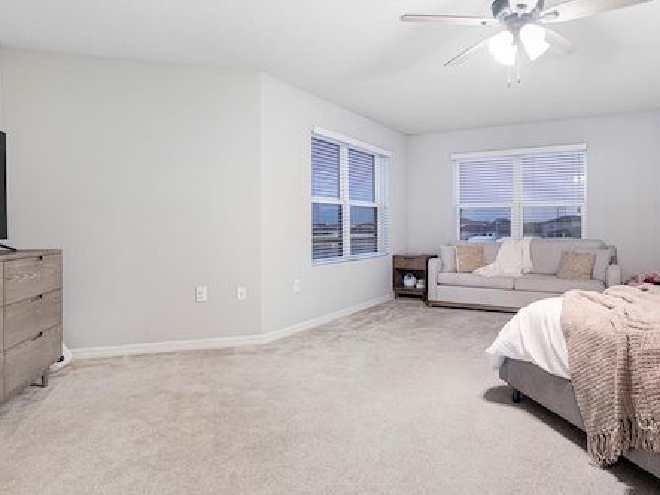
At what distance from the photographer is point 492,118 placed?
5299 millimetres

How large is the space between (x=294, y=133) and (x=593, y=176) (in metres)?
3.81

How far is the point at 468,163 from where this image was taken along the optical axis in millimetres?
6071

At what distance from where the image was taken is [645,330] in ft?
5.31

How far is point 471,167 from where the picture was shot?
605 cm

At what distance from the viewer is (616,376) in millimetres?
1624

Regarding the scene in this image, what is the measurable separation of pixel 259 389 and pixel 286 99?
265cm

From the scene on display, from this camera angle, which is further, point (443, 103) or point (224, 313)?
point (443, 103)

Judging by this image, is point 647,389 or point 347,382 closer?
point 647,389

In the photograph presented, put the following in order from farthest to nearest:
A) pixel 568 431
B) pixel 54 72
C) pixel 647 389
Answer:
pixel 54 72
pixel 568 431
pixel 647 389

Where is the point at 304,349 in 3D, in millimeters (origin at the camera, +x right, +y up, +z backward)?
(-186, -841, -3711)

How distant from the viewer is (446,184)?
6.20m

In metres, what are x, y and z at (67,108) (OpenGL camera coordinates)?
(-1.98, 1.08, -3.59)

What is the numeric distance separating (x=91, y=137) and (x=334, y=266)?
2.52 meters

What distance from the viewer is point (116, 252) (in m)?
3.70

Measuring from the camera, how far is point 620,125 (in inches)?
194

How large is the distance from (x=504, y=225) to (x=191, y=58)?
438 centimetres

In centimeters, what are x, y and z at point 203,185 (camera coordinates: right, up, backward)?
(-104, 53, -384)

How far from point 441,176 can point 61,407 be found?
511 cm

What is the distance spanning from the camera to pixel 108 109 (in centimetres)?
365

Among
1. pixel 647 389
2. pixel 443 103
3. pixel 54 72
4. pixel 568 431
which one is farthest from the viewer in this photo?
pixel 443 103

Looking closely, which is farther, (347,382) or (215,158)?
(215,158)

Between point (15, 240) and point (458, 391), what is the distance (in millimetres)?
3355
